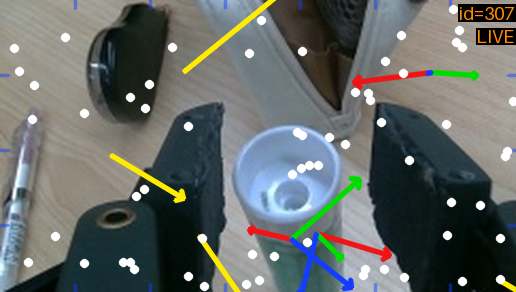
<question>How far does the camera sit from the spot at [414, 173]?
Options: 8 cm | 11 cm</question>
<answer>8 cm</answer>
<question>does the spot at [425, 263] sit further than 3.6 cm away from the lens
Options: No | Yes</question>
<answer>Yes</answer>
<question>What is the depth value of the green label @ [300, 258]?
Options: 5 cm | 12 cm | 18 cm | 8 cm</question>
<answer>12 cm</answer>
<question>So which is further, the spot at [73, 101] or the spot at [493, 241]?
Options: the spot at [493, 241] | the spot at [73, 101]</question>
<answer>the spot at [73, 101]</answer>
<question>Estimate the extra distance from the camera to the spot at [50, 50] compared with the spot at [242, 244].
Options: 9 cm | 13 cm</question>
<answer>9 cm</answer>
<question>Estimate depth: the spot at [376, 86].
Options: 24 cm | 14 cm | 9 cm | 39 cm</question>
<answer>24 cm</answer>
